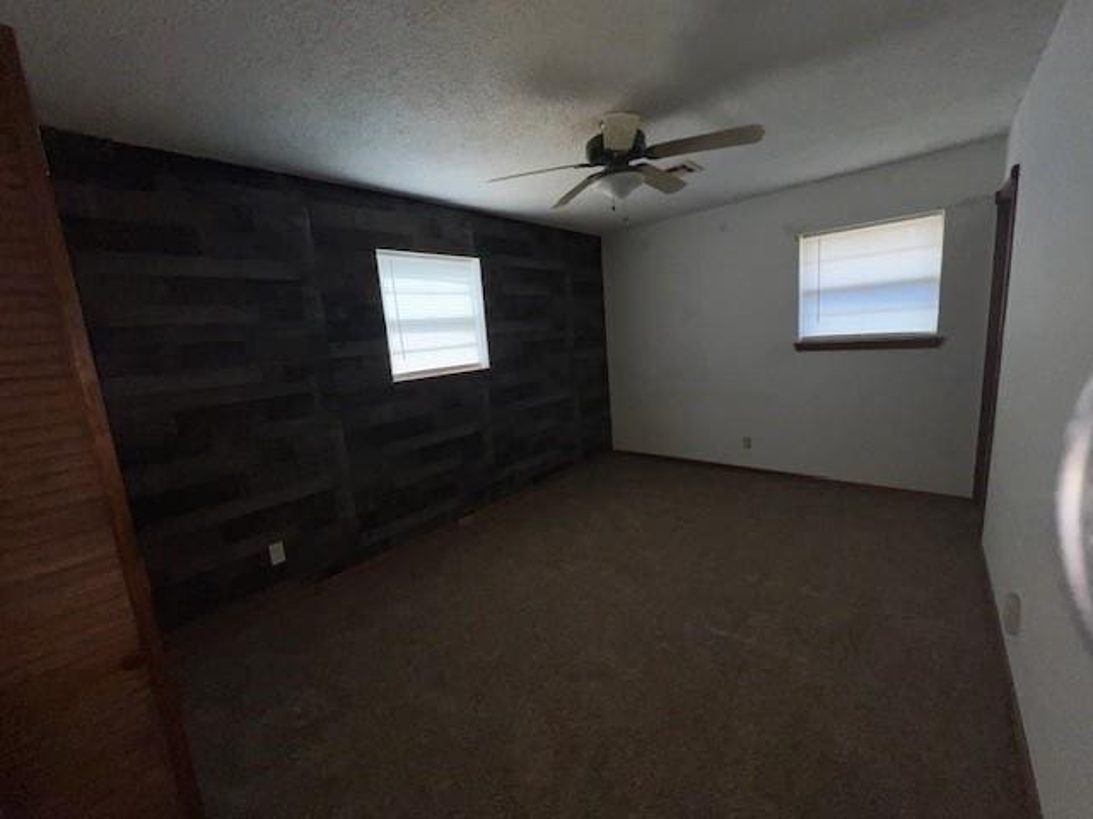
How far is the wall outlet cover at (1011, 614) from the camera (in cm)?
154.8
